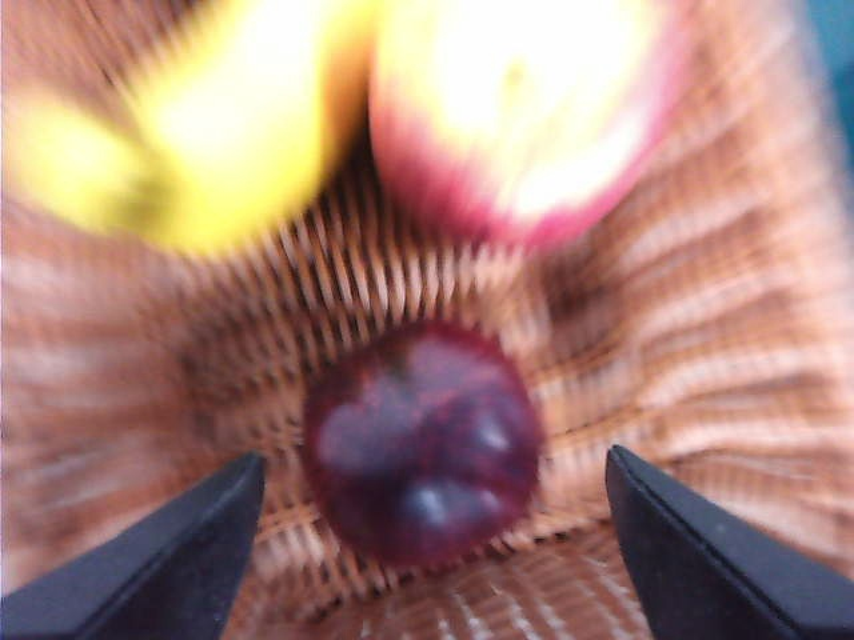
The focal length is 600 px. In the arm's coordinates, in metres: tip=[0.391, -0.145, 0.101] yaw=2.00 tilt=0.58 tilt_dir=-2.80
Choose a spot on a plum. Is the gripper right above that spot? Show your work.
Plum: at (422, 446)
Going straight down, the gripper lands at: (439, 465)
Gap right in the picture ≈ -0.004 m
Gap up in the picture ≈ 0.004 m
Picture right, in the arm's axes = (cos(yaw), sin(yaw)) = (cos(2.00), sin(2.00)) = (-0.416, 0.909)
Picture up, in the arm's axes = (-sin(yaw), cos(yaw)) = (-0.909, -0.416)
Move = gap right × picture right + gap up × picture up = -0.004 × (-0.416, 0.909) + 0.004 × (-0.909, -0.416) = (-0.002, -0.005) m
New position = tip + move = (0.391, -0.145) + (-0.002, -0.005) = (0.389, -0.150) m
Distance to move = √((-0.002)² + (-0.005)²) = 0.005 m
Lined up (within 0.02 m)? 0.005 < 0.02, so yes
